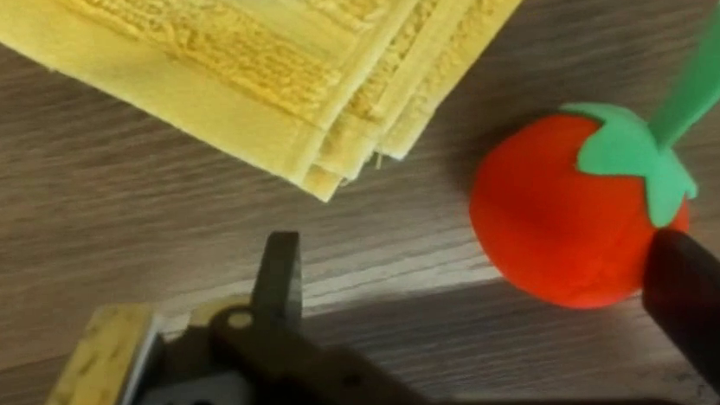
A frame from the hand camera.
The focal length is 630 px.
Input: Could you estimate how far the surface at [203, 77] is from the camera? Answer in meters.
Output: 0.153 m
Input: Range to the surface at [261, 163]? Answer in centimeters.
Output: 16.2 cm
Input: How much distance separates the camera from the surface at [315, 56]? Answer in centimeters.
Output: 15.3 cm
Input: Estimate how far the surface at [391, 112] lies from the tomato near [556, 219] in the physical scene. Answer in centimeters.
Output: 4.8 cm
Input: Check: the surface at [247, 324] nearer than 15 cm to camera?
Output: Yep
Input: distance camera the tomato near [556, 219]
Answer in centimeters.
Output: 15.2 cm
